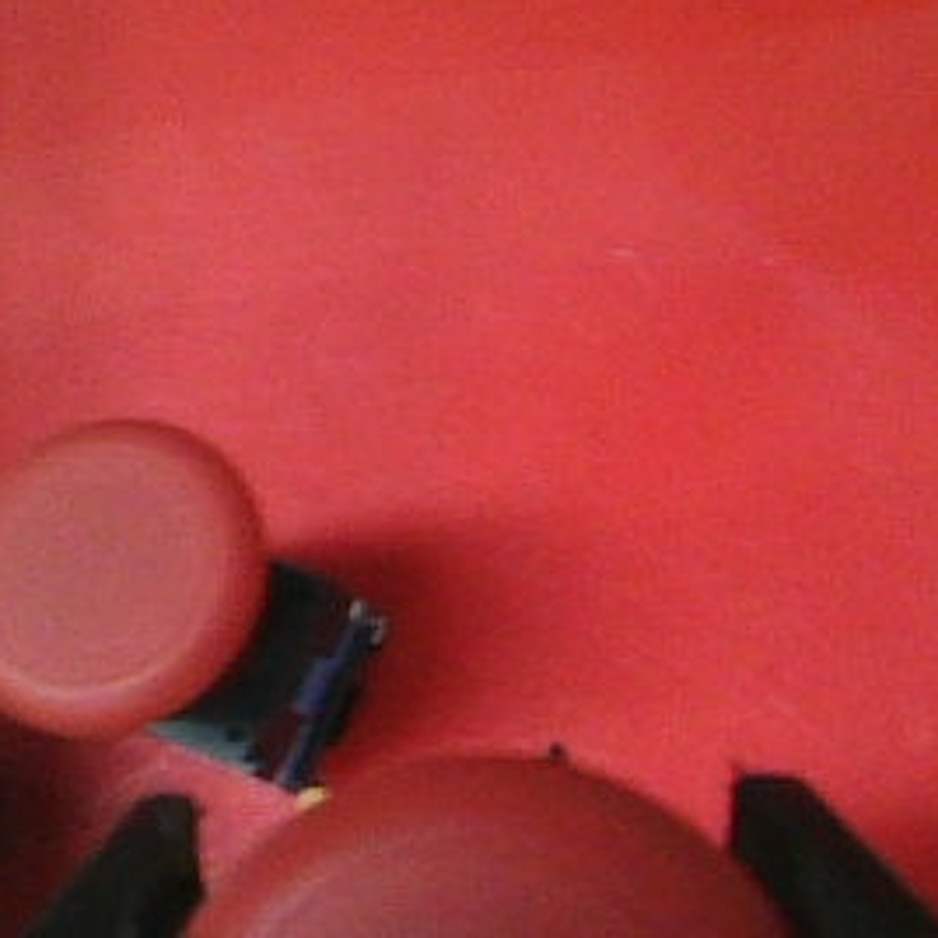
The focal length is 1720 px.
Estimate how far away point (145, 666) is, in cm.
19.9
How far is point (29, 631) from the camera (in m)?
0.202
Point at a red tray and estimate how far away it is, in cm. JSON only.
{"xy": [880, 243], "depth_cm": 28.1}
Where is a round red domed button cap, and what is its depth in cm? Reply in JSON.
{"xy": [103, 593], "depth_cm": 20.2}
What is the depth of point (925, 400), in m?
0.272
